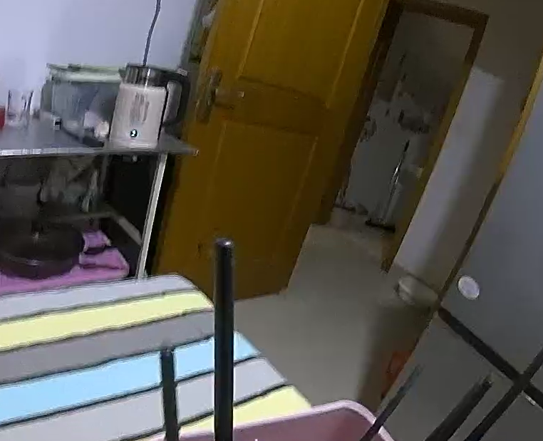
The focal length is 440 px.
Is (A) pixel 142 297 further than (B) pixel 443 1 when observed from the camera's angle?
No

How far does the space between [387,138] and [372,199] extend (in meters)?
0.582

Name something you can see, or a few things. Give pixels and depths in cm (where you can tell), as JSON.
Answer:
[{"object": "pink utensil holder", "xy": [345, 438]}, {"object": "yellow door", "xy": [288, 82], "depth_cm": 163.7}, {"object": "black chopstick", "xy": [224, 360]}, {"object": "kettle", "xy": [146, 110], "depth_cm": 118.8}]

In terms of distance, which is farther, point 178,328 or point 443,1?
point 443,1

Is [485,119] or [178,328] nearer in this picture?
[178,328]

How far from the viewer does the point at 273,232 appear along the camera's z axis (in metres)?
1.988

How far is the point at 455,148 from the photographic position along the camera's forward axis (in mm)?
2764

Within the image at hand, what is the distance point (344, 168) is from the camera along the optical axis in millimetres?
3502

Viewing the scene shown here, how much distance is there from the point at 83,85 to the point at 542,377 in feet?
4.918

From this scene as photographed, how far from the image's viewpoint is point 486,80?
2557 millimetres

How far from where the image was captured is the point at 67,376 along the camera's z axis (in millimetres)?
372

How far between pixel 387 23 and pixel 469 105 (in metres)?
0.989

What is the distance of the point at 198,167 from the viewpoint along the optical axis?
4.983 ft

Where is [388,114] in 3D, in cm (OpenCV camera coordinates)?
(102.1, -97.9, 372.9)

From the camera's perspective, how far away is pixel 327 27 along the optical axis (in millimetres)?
1636

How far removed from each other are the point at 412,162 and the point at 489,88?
4.948ft

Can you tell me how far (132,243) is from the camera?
1465mm

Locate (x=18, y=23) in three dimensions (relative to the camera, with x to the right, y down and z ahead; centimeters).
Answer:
(-78.7, -72.5, 119.2)
